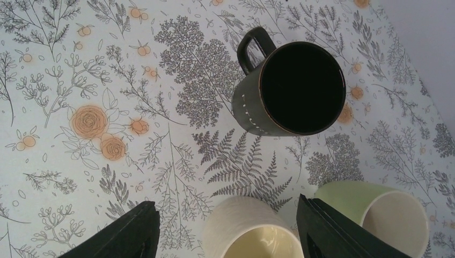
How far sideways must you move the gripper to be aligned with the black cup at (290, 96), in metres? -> 0.067 m to the right
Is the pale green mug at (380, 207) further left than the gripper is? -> No
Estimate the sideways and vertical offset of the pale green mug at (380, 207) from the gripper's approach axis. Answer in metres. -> 0.176 m to the right, 0.128 m down
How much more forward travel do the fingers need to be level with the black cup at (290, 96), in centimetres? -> Roughly 20.0 cm
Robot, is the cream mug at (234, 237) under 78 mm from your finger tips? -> No
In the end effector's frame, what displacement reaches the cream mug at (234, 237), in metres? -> 0.002 m to the right, 0.108 m down, 0.077 m forward
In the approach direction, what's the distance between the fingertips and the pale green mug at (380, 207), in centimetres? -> Roughly 14.1 cm
